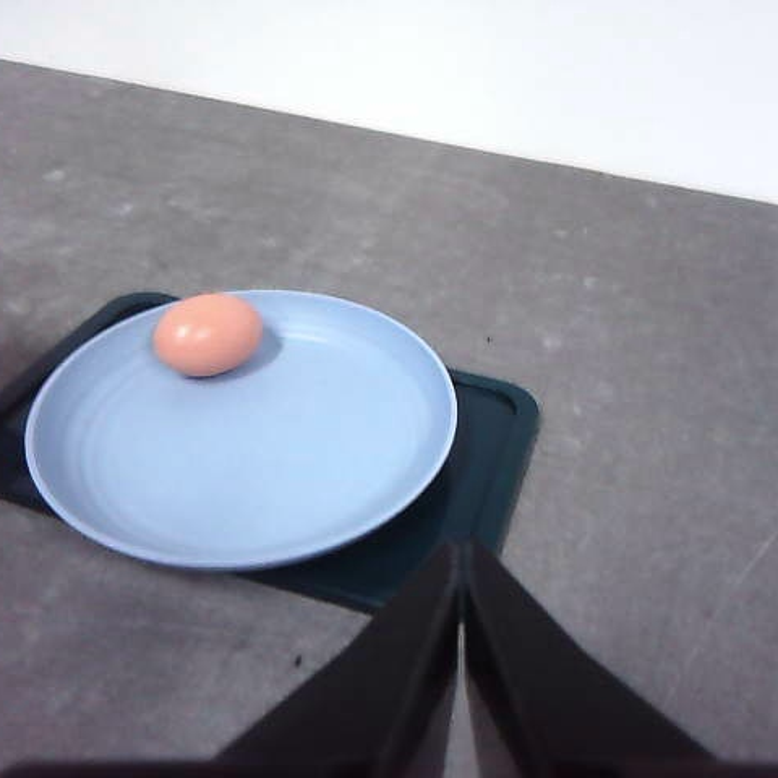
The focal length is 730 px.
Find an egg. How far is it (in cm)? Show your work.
Location: (208, 333)
Opposite edges: (153, 335), (261, 335)
Size in the image = 261 - 153 = 108 px
True size ≈ 5.4 cm
Distance = focal length · true size / size in the image = 730 · 5.4 / 108 = 36.5 cm
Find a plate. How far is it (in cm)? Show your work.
Location: (269, 462)
Opposite edges: (31, 473), (452, 390)
Size in the image = √((452 - 31)² + (473 - 390)²) = 429 px
True size ≈ 19.4 cm
Distance = focal length · true size / size in the image = 730 · 19.4 / 429 = 33.0 cm
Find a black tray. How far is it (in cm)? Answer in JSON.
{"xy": [470, 498], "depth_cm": 36.2}
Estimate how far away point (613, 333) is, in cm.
48.8
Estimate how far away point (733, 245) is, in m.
0.597
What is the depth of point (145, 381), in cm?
39.1
